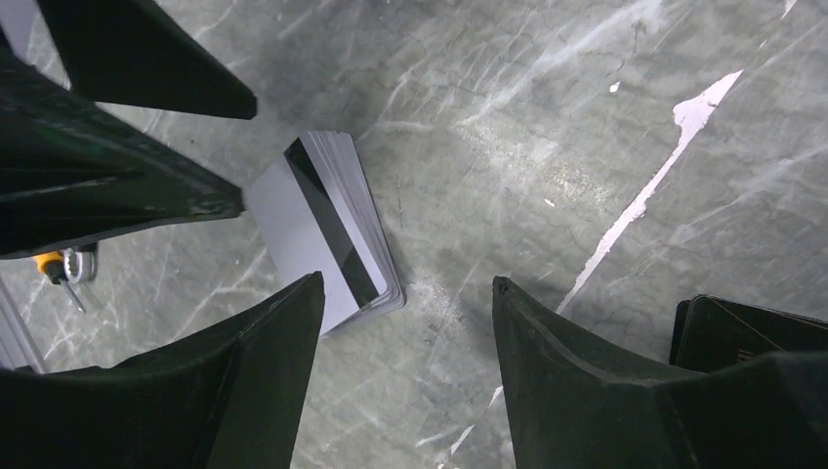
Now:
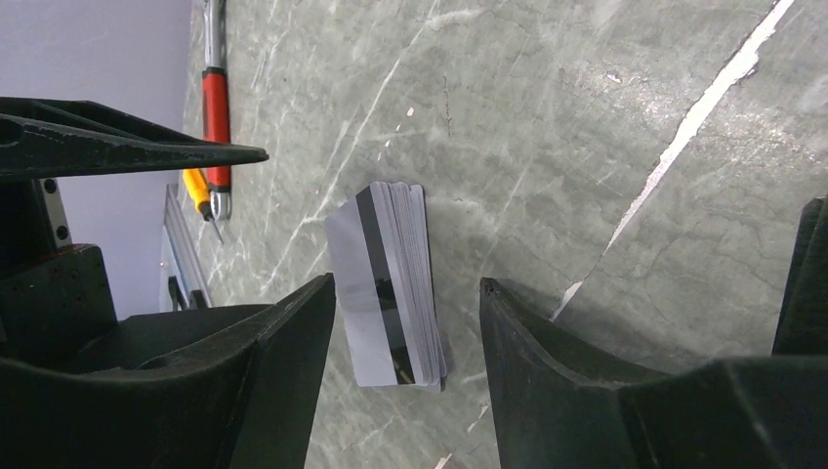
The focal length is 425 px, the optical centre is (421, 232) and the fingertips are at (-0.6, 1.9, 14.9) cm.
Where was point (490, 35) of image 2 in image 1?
[442, 149]
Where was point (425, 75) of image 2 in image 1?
[374, 170]
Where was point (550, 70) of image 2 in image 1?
[497, 188]
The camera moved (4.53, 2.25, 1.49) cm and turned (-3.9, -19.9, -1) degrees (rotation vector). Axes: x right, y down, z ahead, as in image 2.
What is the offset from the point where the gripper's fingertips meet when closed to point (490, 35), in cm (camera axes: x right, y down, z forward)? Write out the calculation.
Match in image 1: (442, 149)
Lens distortion: small
With the camera's turn undone = (442, 149) rotated by (3.9, 19.9, 1) degrees = (603, 112)
Shift in x = 603 - 490 = 113 px
Pixels from centre = 603 - 421 = 182 px
Depth = (focal length · move right - pixels from centre · move ahead) / shift = (425 · 4.53 - 182 · 1.49) / 113 = (1925.25 - 271.18) / 113 = 1654.07 / 113 = 14.6 cm
Right of the camera = (x - centre x) · depth / focal length = (490 - 421) · 14.6 / 425 = 2.4 cm
Down from the camera = (y - centre y) · depth / focal length = (35 - 232) · 14.6 / 425 = -6.8 cm
Offset = (right, down, depth) - fingertips = (2.4, -6.8, 14.6) - (-0.6, 1.9, 14.9) = (3.0, -8.7, -0.3) cm
Would closing now pinch that exact spot? no
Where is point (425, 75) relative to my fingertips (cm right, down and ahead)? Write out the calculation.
Match in image 1: (374, 170)
Lens distortion: small
With the camera's turn undone = (374, 170) rotated by (3.9, 19.9, 1) degrees = (526, 139)
Shift in x = 526 - 425 = 101 px
Pixels from centre = 526 - 421 = 105 px
Depth = (focal length · move right - pixels from centre · move ahead) / shift = (425 · 4.53 - 105 · 1.49) / 101 = (1925.25 - 156.45) / 101 = 1768.8 / 101 = 17.5 cm
Right of the camera = (x - centre x) · depth / focal length = (425 - 421) · 17.5 / 425 = 0.2 cm
Down from the camera = (y - centre y) · depth / focal length = (75 - 232) · 17.5 / 425 = -6.5 cm
Offset = (right, down, depth) - fingertips = (0.2, -6.5, 17.5) - (-0.6, 1.9, 14.9) = (0.8, -8.4, 2.6) cm
Would closing now pinch that exact spot? no
